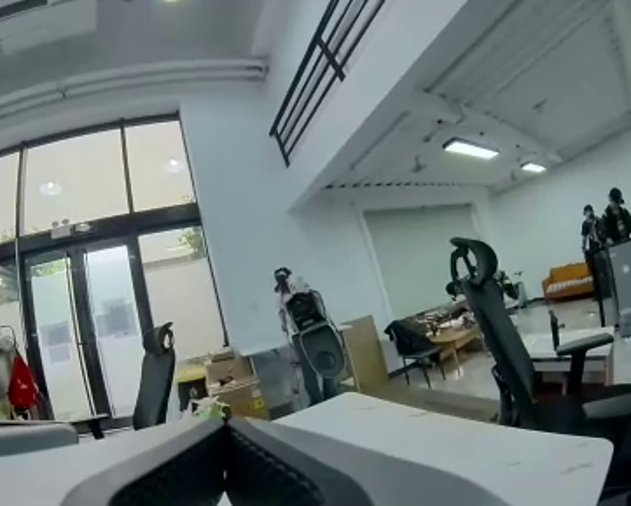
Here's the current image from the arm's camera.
nearest pick (the point at (353, 335), the point at (451, 174)) ... point at (353, 335)
the point at (208, 77) depth value (metres) ... 3.51
the point at (49, 224) vs the point at (161, 126) nearer camera ... point at (49, 224)
the point at (173, 254) range from camera (metres) ... 3.05
d(the point at (173, 254), the point at (373, 146)) (metres) ... 2.74
